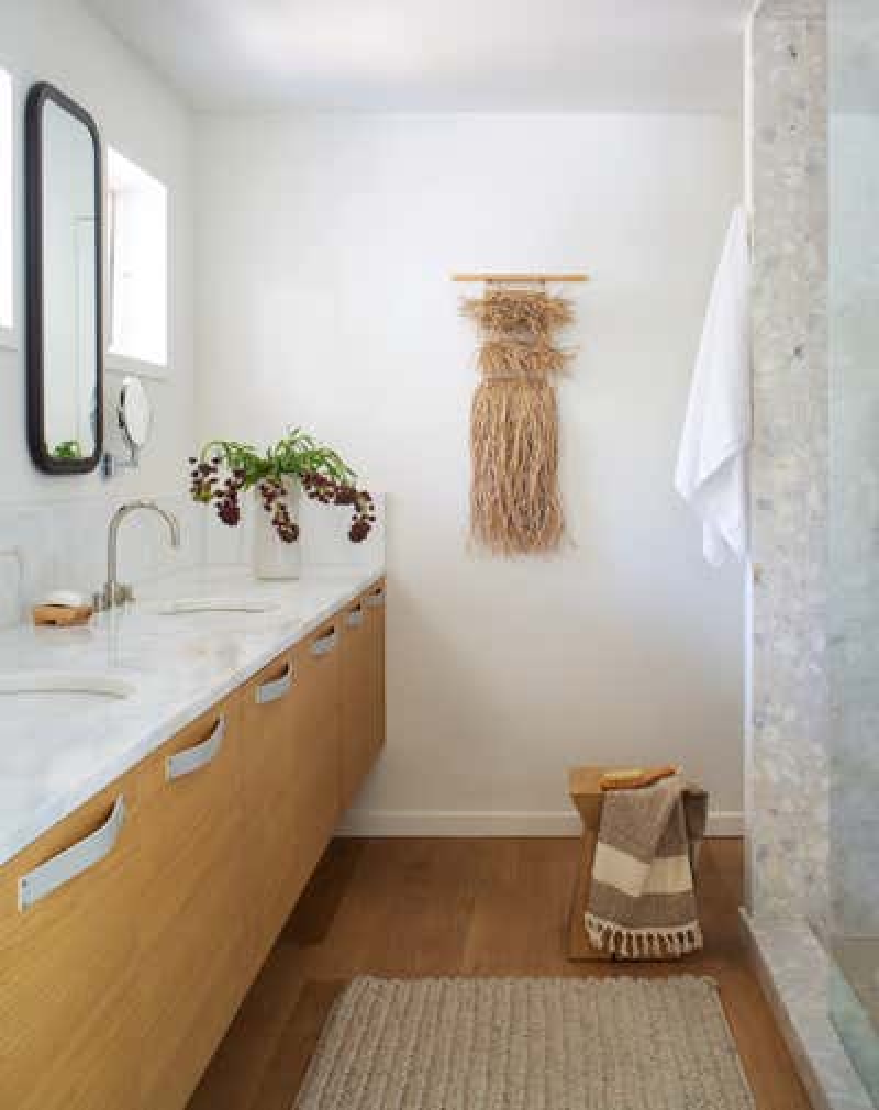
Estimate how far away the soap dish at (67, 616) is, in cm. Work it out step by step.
Edges: (32, 613), (93, 615)
True span ~ 12.2 cm
Span in the image = sqrt((93 - 32)**2 + (615 - 613)**2) = 61 px
Focal length ~ 1250 px
Distance from the camera = focal length * true span / span in the image = 1250 * 12.2 / 61 = 250.0 cm
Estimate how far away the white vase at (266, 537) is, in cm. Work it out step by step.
Edges: (275, 481), (277, 581)
True span ~ 28.4 cm
Span in the image = sqrt((277 - 275)**2 + (581 - 481)**2) = 100 px
Distance from the camera = focal length * true span / span in the image = 1250 * 28.4 / 100 = 355.0 cm
